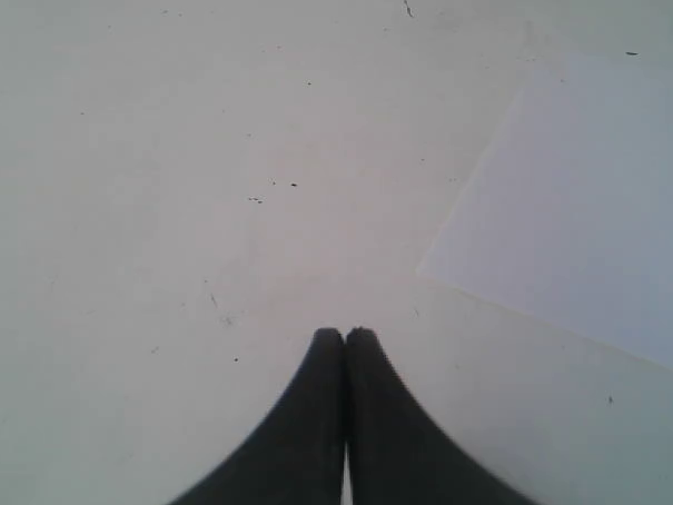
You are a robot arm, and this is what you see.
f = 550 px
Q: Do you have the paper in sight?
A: Yes.
